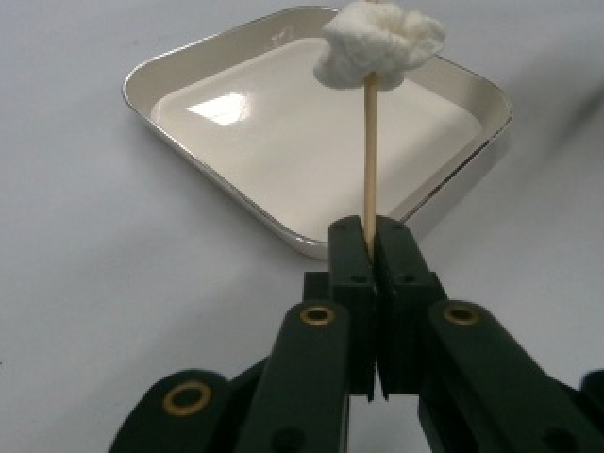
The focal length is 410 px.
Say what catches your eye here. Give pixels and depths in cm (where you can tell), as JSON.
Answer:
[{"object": "shiny-rimmed tray", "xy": [421, 157], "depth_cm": 19.8}, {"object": "pale wooden skewer", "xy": [370, 151]}]

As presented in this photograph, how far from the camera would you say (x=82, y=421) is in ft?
0.392

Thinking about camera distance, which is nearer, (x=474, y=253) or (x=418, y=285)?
(x=418, y=285)

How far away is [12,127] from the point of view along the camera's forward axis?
198 millimetres

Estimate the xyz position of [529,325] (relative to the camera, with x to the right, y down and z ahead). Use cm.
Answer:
(8.3, 3.6, 14.5)

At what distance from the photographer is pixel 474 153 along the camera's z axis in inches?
6.88

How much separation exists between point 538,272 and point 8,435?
18.6 centimetres

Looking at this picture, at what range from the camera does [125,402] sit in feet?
0.405

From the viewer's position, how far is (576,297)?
0.504 feet

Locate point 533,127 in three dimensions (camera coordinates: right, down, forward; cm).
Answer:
(13.0, -5.6, 22.3)

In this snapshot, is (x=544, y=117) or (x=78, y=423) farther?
(x=544, y=117)

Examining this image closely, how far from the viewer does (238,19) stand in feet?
0.920

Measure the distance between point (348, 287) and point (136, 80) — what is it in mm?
171

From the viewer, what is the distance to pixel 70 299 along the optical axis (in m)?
0.144

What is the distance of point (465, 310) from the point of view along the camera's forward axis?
68 millimetres

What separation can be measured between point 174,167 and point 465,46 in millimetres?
219

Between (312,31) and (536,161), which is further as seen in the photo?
(312,31)

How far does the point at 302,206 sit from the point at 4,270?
111mm
